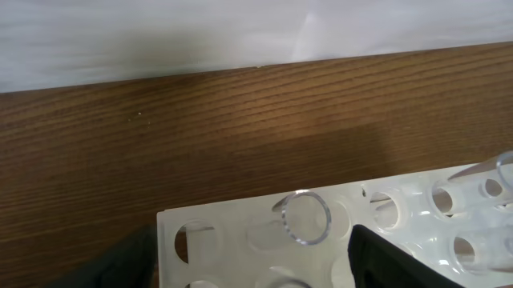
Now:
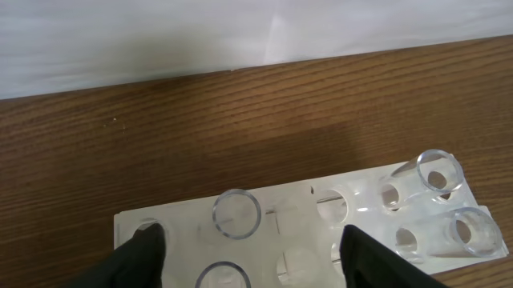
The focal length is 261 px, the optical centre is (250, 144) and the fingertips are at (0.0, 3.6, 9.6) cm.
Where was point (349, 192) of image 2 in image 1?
[402, 195]
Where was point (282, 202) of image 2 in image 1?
[332, 205]
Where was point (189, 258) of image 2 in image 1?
[240, 264]
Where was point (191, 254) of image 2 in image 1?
[242, 260]
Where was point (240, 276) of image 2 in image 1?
[294, 285]
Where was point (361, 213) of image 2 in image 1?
[413, 218]
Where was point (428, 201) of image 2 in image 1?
[486, 209]
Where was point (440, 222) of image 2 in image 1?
[501, 233]
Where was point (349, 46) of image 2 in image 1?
[379, 46]
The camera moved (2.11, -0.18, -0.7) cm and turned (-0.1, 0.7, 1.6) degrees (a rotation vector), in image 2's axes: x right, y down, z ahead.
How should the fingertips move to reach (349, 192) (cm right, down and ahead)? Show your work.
In image 1: (402, 195)
Lens distortion: small
Corrected for the turn = (402, 195) rotated by (0.1, -0.7, -1.6) degrees = (399, 190)
Disparity in x = 399 − 349 = 50 px
Pixels from centre = 399 − 250 = 149 px
Depth = (focal length × move right − pixels from centre × move ahead) / disparity = (261 × 2.11 − 149 × (-0.7)) / 50 = (550.71 − (-104.3)) / 50 = 655.01 / 50 = 13.1 cm
Right of the camera = (x − centre x) × depth / focal length = (349 − 250) × 13.1 / 261 = 5.0 cm
Down from the camera = (y − centre y) × depth / focal length = (192 − 144) × 13.1 / 261 = 2.4 cm
Offset = (right, down, depth) − fingertips = (5.0, 2.4, 13.1) − (0.0, 3.6, 9.6) = (5.0, -1.2, 3.5) cm
Between the fingers? no
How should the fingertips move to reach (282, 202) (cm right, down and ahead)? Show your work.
In image 1: (332, 205)
Lens distortion: small
Corrected for the turn = (332, 205) rotated by (0.1, -0.7, -1.6) degrees = (330, 202)
Disparity in x = 330 − 282 = 48 px
Pixels from centre = 330 − 250 = 80 px
Depth = (focal length × move right − pixels from centre × move ahead) / disparity = (261 × 2.11 − 80 × (-0.7)) / 48 = (550.71 − (-56)) / 48 = 606.71 / 48 = 12.6 cm
Right of the camera = (x − centre x) × depth / focal length = (282 − 250) × 12.6 / 261 = 1.5 cm
Down from the camera = (y − centre y) × depth / focal length = (202 − 144) × 12.6 / 261 = 2.8 cm
Offset = (right, down, depth) − fingertips = (1.5, 2.8, 12.6) − (0.0, 3.6, 9.6) = (1.5, -0.8, 3.0) cm
Between the fingers? no
